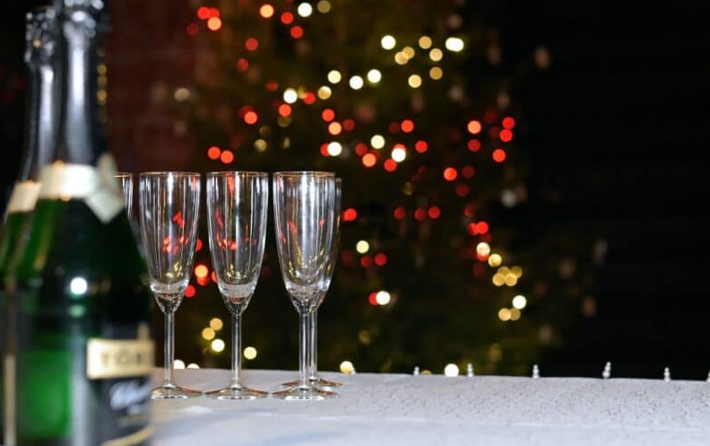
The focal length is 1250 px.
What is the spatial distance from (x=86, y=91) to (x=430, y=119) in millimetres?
2643

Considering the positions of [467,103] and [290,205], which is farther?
[467,103]

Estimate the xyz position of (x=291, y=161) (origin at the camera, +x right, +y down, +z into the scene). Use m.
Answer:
(-0.16, -0.16, 3.15)

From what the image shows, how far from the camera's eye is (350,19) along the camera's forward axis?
10.7 ft

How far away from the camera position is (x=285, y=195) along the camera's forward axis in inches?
40.6

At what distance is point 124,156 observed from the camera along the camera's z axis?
3.75 metres

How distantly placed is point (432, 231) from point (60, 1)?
8.43 feet

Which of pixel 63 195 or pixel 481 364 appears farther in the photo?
pixel 481 364

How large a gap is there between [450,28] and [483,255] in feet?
2.27

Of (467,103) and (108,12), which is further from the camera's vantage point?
(467,103)

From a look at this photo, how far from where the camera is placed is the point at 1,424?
0.79 m

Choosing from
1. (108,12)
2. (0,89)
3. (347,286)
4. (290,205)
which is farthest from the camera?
(0,89)

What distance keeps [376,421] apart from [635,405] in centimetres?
23

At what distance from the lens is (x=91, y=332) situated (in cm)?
63

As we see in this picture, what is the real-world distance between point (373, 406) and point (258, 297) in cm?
211

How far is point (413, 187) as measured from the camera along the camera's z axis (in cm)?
319

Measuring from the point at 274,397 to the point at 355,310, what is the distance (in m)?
2.01

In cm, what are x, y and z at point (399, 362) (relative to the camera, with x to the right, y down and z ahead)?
(11, 35, 312)

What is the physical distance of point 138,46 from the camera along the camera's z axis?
3794 millimetres

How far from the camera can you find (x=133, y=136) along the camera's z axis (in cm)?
376

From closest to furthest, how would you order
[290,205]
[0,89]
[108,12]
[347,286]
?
[108,12]
[290,205]
[347,286]
[0,89]

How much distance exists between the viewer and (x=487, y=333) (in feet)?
10.5

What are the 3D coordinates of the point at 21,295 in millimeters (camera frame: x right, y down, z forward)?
(-174, 38, 649)
